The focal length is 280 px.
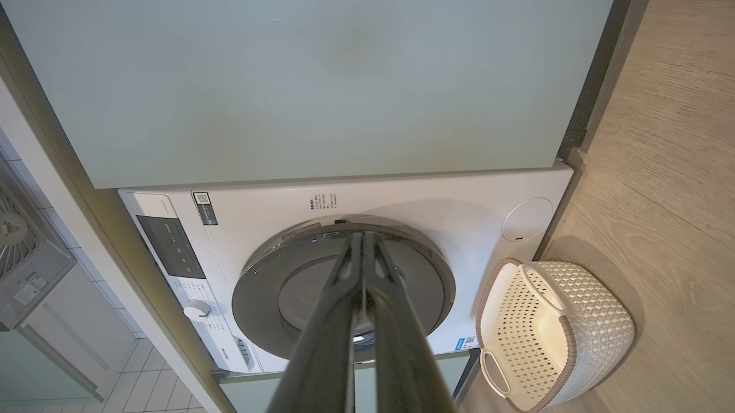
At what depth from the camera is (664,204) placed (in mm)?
388

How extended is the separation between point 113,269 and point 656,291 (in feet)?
2.862

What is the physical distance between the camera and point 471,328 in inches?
29.93

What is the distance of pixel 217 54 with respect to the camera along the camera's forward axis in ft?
1.132

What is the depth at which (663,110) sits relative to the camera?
0.382 meters

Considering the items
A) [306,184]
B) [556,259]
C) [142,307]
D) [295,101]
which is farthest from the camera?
[556,259]

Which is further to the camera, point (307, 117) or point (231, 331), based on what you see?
point (231, 331)

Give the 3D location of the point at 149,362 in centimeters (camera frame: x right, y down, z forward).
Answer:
(-101.5, 74.2, 127.8)

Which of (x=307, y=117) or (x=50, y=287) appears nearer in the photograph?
(x=307, y=117)

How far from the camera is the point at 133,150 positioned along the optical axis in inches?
15.37

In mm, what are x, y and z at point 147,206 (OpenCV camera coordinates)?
(-355, 2, 450)

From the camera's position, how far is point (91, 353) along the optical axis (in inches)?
42.90

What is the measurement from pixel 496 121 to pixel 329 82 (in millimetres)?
266

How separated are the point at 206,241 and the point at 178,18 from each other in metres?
0.340

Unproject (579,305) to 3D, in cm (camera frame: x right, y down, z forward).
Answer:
(33.8, 15.9, 43.0)

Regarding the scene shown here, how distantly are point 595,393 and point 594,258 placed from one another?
0.854 ft

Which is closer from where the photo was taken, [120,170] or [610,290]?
[120,170]

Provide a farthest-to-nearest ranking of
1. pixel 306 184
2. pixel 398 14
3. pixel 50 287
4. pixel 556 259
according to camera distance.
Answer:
pixel 50 287 > pixel 556 259 > pixel 306 184 > pixel 398 14

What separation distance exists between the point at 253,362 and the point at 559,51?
932 millimetres

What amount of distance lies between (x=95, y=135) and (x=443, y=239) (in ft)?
1.915

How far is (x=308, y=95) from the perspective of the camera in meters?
0.387

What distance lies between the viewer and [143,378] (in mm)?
1220

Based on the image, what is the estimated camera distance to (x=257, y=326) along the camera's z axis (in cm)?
62.7
